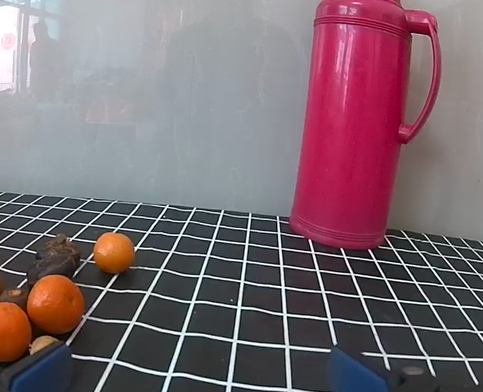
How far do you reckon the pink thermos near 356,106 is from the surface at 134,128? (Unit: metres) 0.325
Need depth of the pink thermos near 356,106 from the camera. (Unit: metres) 0.454
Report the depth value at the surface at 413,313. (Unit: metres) 0.344
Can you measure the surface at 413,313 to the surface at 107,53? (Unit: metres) 0.537
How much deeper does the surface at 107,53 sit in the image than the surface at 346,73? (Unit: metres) 0.101
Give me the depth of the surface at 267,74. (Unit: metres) 0.556
